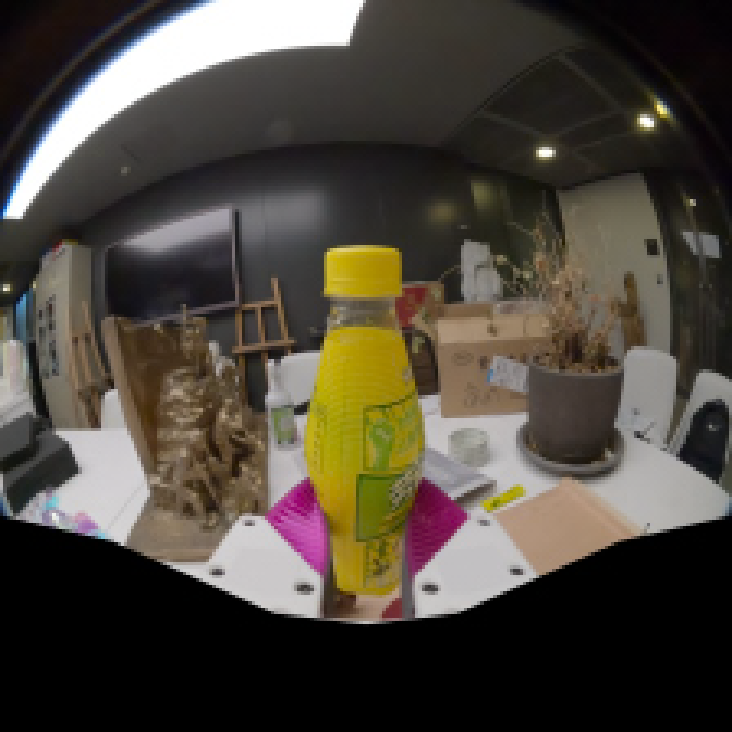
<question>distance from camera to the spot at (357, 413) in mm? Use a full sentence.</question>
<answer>The spot at (357, 413) appears at a camera distance of 100 millimeters.</answer>
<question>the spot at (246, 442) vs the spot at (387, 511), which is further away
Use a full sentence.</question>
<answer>Of the spot at (246, 442) and the spot at (387, 511), the more remote from the camera is the spot at (246, 442).</answer>
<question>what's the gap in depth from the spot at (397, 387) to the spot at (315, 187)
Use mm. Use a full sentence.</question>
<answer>Along the optical axis, the spot at (315, 187) is offset behind the spot at (397, 387) by 2047 millimeters.</answer>
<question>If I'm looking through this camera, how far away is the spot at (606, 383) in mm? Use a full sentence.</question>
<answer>The range from the camera to the spot at (606, 383) is 355 millimeters.</answer>
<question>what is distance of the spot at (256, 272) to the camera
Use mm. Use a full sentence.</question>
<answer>The spot at (256, 272) is at a depth of 2180 millimeters.</answer>
